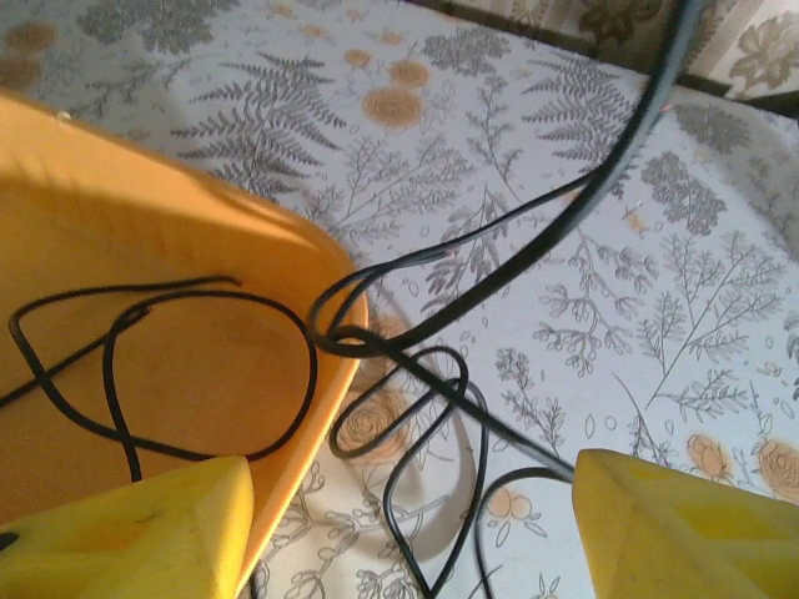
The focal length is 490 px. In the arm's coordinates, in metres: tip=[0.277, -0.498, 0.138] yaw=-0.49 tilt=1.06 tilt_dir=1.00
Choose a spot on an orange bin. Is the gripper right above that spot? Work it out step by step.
Orange bin: pixel (88, 200)
Spot straight below the gripper: (374, 554)
Offset right in the picture ≈ -0.143 m
Offset up in the picture ≈ 0.146 m
Picture right, in the arm's axes = (cos(yaw), sin(yaw)) = (cos(-0.49), sin(-0.49)) = (0.882, -0.471)
Picture up, in the arm's axes = (-sin(yaw), cos(yaw)) = (0.471, 0.882)
Move = offset right · picture right + offset up · picture up = -0.143 · (0.882, -0.471) + 0.146 · (0.471, 0.882) = (-0.057, 0.196) m
New position = tip + move = (0.277, -0.498) + (-0.057, 0.196) = (0.220, -0.302) m
Distance to move = √((-0.057)² + 0.196²) = 0.204 m
Lined up (within 0.02 m)? 0.204 ≥ 0.02, so no
